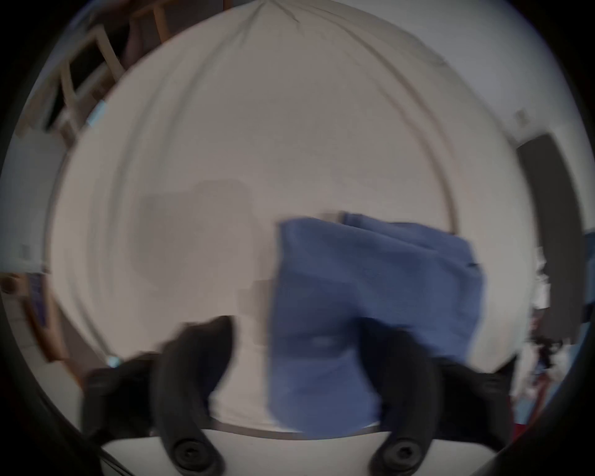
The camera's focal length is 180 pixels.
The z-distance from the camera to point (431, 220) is 6.9 in.
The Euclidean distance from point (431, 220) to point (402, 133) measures 4.8 in.
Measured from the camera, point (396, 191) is 6.6 in away.
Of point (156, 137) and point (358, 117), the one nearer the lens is point (156, 137).
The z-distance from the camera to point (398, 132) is 7.2 in.
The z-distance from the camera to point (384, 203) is 6.4 in.
